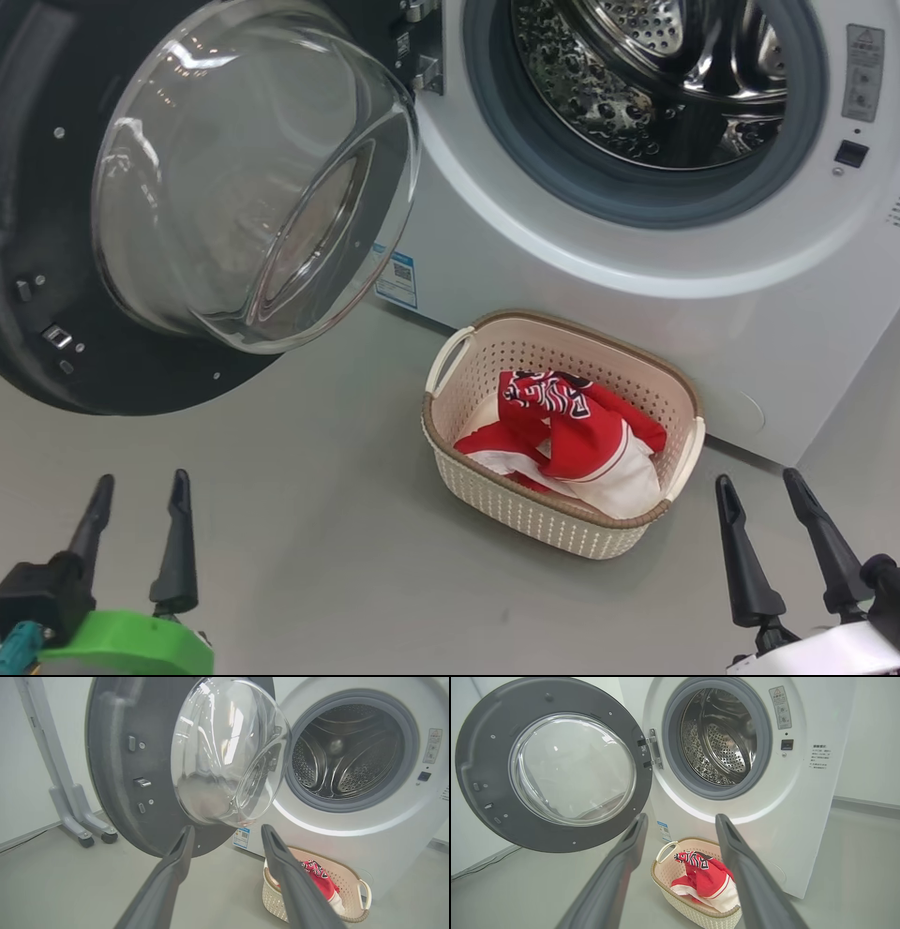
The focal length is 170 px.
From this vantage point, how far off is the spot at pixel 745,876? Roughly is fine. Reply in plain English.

Measured from the camera, the spot at pixel 745,876 is 0.06 m away.

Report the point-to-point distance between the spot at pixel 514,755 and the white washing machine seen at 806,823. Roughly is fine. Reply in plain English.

The 3D distance between the spot at pixel 514,755 and the white washing machine seen at 806,823 comes to 0.61 m.

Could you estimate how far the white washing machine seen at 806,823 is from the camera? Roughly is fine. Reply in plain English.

The camera sees the white washing machine seen at 806,823 at a depth of 0.36 m.

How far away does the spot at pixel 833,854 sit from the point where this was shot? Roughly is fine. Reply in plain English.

In camera coordinates, the spot at pixel 833,854 has a depth of 0.60 m.

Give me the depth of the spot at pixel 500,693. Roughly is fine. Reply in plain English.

The spot at pixel 500,693 appears at a camera distance of 0.30 m.

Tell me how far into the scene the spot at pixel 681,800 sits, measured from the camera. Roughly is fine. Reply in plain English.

Seen from the camera, the spot at pixel 681,800 lies at a depth of 0.61 m.

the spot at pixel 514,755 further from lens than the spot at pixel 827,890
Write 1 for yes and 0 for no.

0

